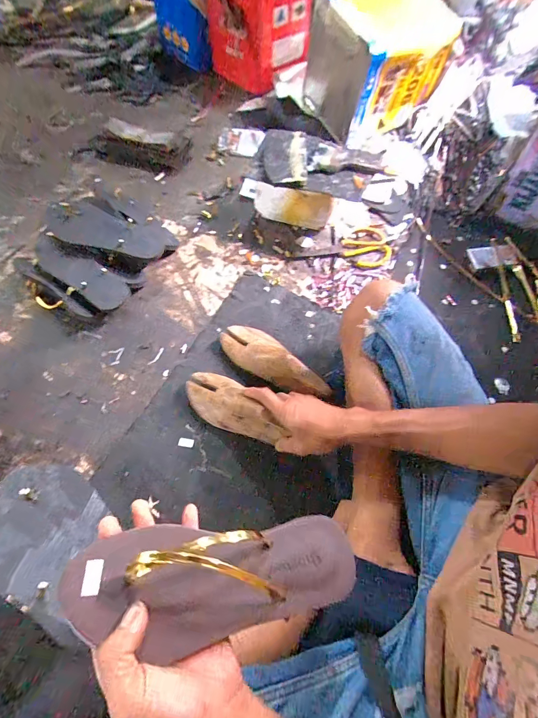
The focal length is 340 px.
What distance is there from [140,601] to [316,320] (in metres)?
0.542

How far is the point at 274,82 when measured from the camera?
1029 millimetres

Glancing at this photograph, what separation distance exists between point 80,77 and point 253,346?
3.782 ft

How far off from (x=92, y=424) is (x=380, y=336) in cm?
52.4

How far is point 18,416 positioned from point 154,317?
0.991ft

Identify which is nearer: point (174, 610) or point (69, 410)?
point (174, 610)

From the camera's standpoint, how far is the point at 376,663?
36.6 cm

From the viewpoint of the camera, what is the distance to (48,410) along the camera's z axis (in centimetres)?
62.0

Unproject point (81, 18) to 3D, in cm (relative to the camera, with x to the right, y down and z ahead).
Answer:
(-74.0, -134.3, 132.2)

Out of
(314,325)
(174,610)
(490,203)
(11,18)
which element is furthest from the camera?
(11,18)

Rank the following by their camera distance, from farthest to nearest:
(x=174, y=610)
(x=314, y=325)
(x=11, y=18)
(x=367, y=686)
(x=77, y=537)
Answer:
1. (x=11, y=18)
2. (x=314, y=325)
3. (x=77, y=537)
4. (x=367, y=686)
5. (x=174, y=610)

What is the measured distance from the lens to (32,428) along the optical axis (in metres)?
0.603

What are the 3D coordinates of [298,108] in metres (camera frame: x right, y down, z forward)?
(0.097, -0.813, 1.091)

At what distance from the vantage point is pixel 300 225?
822mm

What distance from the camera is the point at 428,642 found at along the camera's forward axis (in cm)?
36.6

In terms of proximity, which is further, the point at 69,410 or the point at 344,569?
the point at 69,410

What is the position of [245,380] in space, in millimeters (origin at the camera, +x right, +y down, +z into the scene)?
(-43, 41, 626)

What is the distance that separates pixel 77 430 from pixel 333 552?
0.507 metres

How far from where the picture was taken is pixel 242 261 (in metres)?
0.764

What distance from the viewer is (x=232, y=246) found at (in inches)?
30.91

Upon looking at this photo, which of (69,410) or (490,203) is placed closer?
(69,410)

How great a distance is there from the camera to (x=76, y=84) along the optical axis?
1.104 m

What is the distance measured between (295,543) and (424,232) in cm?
78.0
